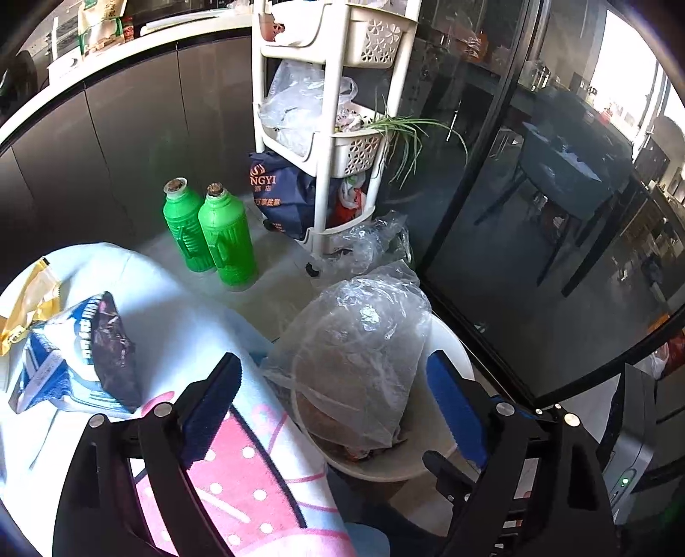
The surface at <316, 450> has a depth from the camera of 14 cm.
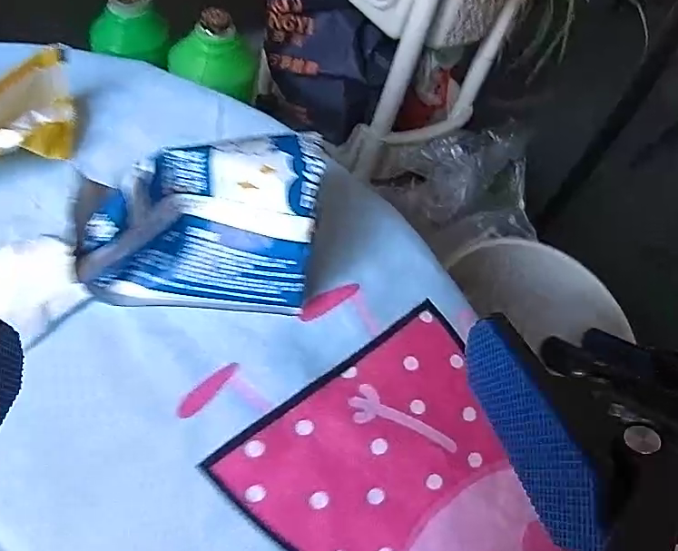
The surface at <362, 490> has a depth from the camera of 21 cm.
